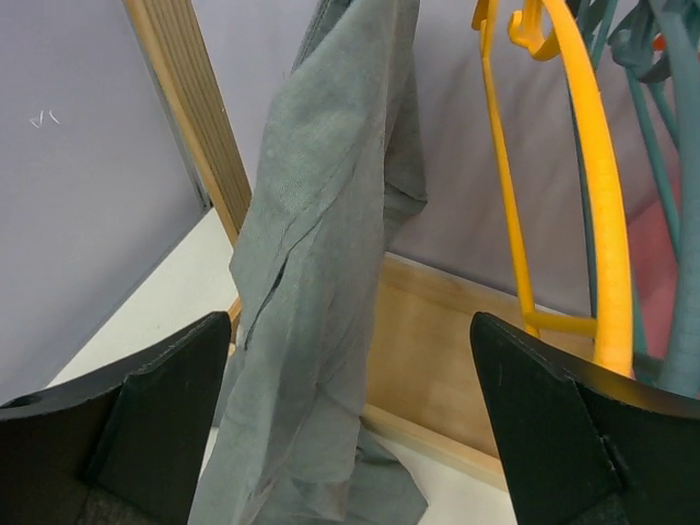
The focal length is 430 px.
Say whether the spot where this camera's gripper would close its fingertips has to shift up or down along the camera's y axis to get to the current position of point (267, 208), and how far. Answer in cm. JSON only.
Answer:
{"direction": "up", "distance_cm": 4.3}

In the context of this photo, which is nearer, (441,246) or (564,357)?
(564,357)

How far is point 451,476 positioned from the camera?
0.52 metres

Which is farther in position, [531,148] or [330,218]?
[531,148]

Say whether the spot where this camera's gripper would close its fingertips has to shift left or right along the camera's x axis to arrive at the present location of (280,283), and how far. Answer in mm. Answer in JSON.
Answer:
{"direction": "left", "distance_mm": 27}

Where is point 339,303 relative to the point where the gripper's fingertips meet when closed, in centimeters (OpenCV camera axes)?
(-0.5, -0.3, 4.8)

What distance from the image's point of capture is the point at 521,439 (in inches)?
4.18

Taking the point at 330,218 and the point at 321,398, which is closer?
the point at 330,218

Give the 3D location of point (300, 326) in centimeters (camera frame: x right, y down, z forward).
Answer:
(-2.1, 2.4, 17.0)

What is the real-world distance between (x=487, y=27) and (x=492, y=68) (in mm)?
60

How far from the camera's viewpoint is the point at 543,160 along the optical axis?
0.49 meters

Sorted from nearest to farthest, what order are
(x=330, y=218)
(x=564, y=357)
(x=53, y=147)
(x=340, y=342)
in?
(x=564, y=357) < (x=330, y=218) < (x=340, y=342) < (x=53, y=147)

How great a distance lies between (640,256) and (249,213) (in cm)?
45.6

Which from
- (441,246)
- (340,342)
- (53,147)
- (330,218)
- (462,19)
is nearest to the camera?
(330,218)

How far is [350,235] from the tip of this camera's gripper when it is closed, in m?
0.05

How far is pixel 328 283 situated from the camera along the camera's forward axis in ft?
0.57

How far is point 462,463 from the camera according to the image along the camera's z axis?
497 millimetres

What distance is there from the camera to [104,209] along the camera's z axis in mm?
623

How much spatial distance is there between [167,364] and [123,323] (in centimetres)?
63.0

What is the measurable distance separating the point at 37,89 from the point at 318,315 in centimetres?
51.5

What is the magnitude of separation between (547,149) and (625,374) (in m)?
0.44

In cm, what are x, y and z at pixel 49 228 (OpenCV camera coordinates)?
(-39.9, -5.1, 55.5)

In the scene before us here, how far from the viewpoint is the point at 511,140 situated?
48.9 cm

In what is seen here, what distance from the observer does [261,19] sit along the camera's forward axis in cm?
51.1

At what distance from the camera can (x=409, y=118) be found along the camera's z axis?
51.7 centimetres

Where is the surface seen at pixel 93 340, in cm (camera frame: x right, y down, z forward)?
(-38.7, 10.9, 63.0)

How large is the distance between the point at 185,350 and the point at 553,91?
0.45 m
